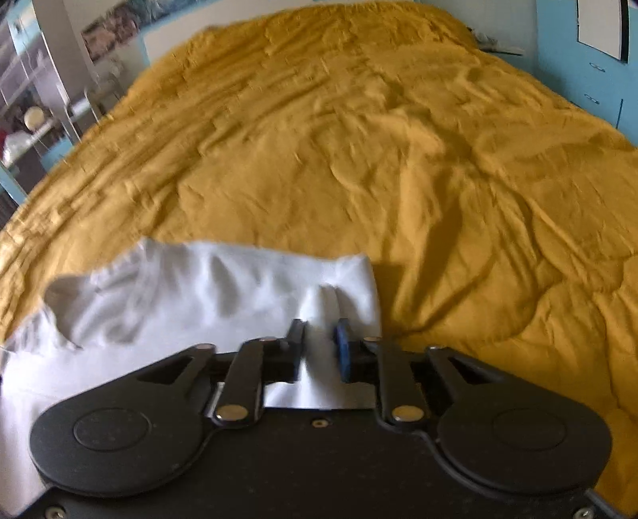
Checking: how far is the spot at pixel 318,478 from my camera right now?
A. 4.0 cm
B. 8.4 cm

A

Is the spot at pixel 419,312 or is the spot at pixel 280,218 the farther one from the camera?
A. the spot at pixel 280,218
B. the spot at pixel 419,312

A

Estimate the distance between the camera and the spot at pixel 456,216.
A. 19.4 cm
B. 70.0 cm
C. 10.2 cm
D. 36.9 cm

A

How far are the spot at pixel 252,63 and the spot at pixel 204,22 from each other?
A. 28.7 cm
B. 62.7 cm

B

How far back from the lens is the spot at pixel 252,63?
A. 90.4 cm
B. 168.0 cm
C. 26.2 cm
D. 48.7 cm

A

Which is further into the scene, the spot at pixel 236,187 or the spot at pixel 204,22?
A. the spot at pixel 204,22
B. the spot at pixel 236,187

A

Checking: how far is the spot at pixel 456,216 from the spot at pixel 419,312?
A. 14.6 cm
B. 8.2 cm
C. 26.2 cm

B

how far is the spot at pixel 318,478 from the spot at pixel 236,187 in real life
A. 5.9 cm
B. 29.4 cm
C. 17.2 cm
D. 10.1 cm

B

